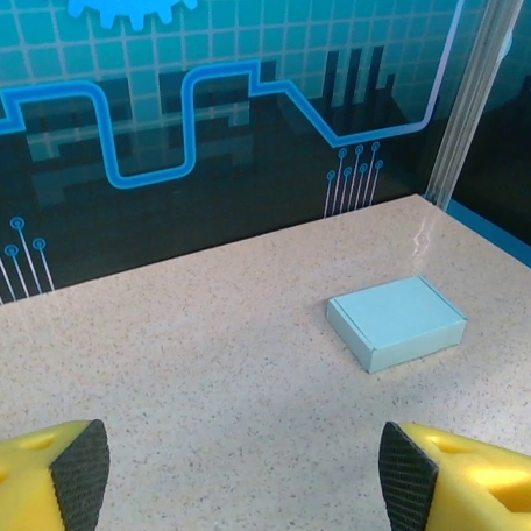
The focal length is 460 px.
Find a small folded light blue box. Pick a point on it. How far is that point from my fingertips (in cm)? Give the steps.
Where the fingertips would meet: at (243, 445), depth ≈ 9.3 cm
Small folded light blue box: at (396, 323), depth ≈ 59.3 cm
Ahead = object depth - fingertip depth = 59.3 - 9.3 = 50.0 cm
Right of the fingertips ≈ 20.7 cm
Down from the fingertips ≈ 2.4 cm
Straight-line distance = sqrt(ahead^2 + right^2 + down^2) = sqrt(50.0^2 + 20.7^2 + 2.4^2) = 54.2 cm
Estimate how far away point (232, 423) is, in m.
0.522
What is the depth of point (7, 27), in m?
0.482
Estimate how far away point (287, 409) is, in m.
0.537
